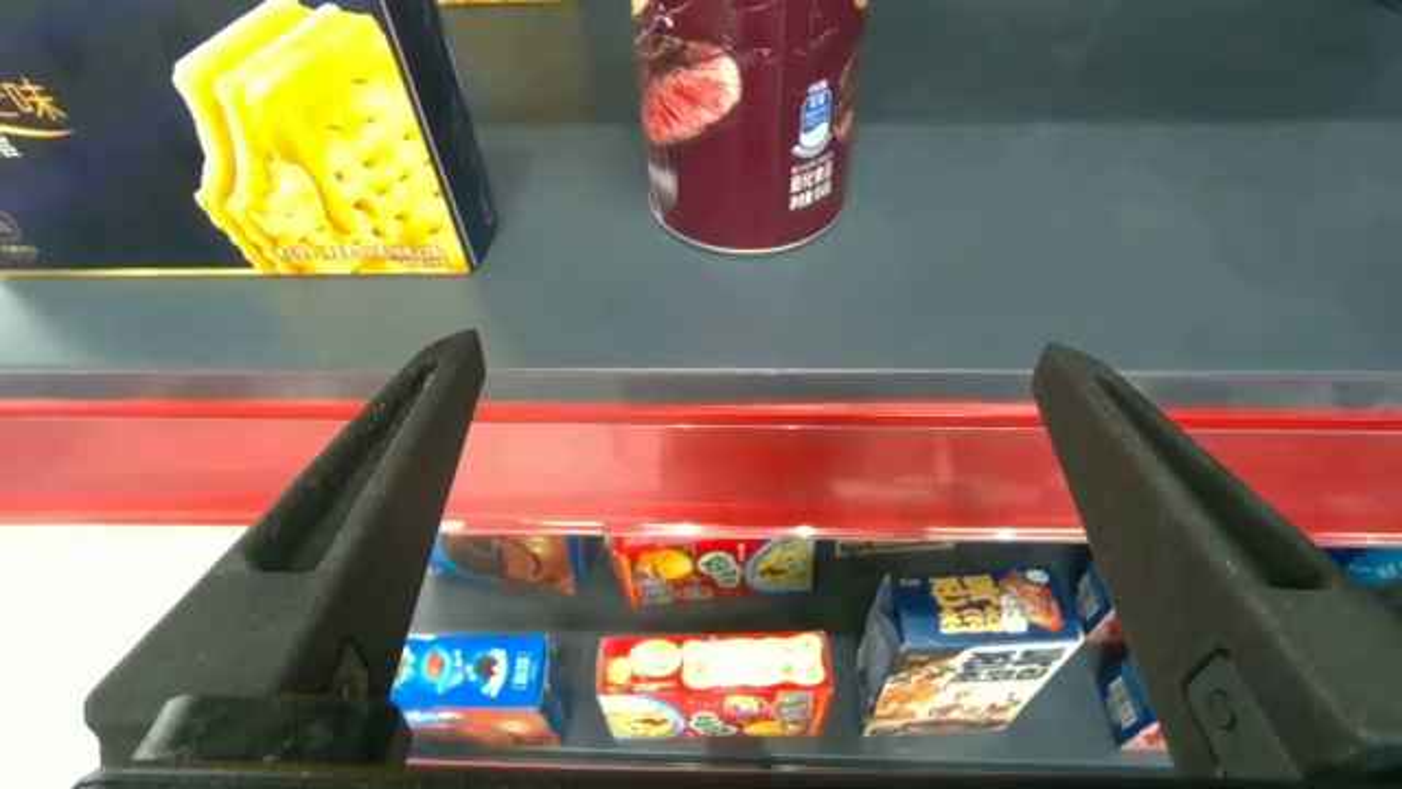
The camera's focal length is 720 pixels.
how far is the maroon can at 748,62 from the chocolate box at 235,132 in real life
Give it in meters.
0.143

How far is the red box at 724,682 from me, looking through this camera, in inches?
17.9

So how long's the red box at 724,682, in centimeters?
14.8

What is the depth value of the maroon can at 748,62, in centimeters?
18.8

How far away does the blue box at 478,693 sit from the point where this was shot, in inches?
17.6

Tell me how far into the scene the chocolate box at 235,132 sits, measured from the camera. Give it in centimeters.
19.7

